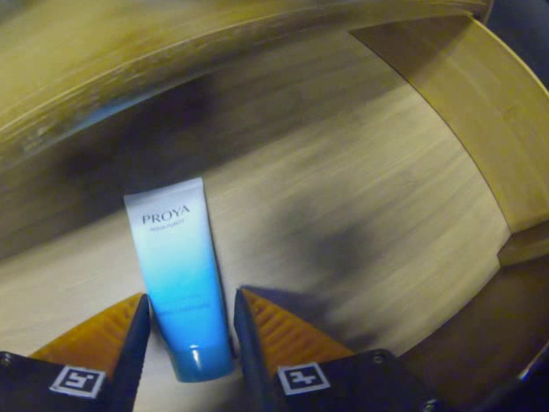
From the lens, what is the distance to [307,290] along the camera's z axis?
16.3 centimetres

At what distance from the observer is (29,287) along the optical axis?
5.46 inches

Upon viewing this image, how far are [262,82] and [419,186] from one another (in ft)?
0.476

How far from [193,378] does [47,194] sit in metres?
0.173

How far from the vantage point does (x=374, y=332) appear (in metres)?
0.157

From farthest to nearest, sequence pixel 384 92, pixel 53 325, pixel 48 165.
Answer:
pixel 384 92
pixel 48 165
pixel 53 325

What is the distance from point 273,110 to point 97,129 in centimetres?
13.4

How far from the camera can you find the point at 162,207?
0.156m

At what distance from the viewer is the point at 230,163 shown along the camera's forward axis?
18.2 cm

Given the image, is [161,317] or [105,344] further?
[161,317]

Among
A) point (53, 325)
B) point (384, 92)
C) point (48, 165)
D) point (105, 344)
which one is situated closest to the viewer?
point (105, 344)

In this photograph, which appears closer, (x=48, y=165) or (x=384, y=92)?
(x=48, y=165)

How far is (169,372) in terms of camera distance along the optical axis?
5.55 inches

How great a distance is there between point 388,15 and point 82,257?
221 mm

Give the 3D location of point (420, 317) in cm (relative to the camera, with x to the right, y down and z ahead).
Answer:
(10.2, 8.2, 16.1)

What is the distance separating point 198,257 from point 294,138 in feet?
0.356

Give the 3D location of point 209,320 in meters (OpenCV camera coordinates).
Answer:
(-0.030, 0.069, 0.137)

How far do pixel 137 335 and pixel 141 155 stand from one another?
0.438ft

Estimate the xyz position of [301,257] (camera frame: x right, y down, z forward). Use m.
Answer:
(0.017, 0.034, 0.169)

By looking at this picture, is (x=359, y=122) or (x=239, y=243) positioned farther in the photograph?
(x=359, y=122)

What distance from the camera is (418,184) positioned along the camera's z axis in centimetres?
18.8

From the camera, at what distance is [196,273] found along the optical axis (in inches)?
5.72

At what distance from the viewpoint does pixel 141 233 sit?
0.149 meters
